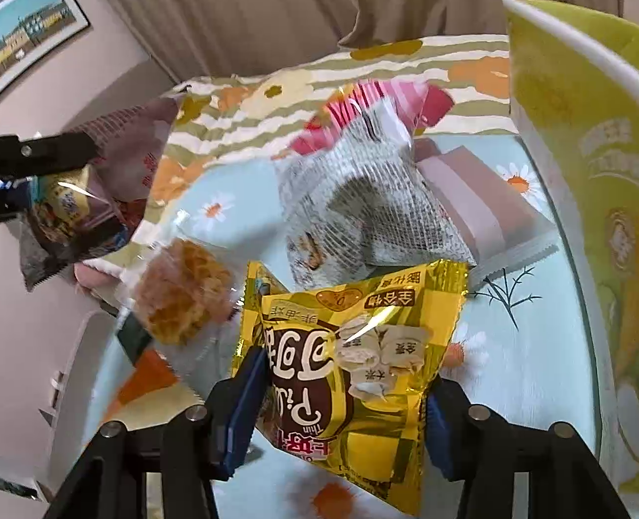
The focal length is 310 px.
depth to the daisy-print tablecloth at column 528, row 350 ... 12.5 cm
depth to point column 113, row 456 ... 5.2 cm
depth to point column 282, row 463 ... 13.8 cm
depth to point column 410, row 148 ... 14.7 cm
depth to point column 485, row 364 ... 13.2 cm
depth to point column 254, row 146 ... 76.6 cm
